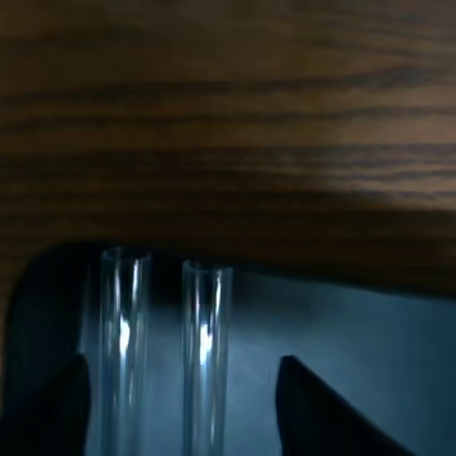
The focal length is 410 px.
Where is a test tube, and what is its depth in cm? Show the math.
Pixel: (207, 279)
Opposite edges: (184, 358), (226, 358)
Size in the image = 226 - 184 = 42 px
Real size ~ 1.5 cm
Depth = focal length * real size / size in the image = 410 * 1.5 / 42 = 14.6 cm
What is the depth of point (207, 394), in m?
0.152
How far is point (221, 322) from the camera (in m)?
0.148
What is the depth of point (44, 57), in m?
0.135
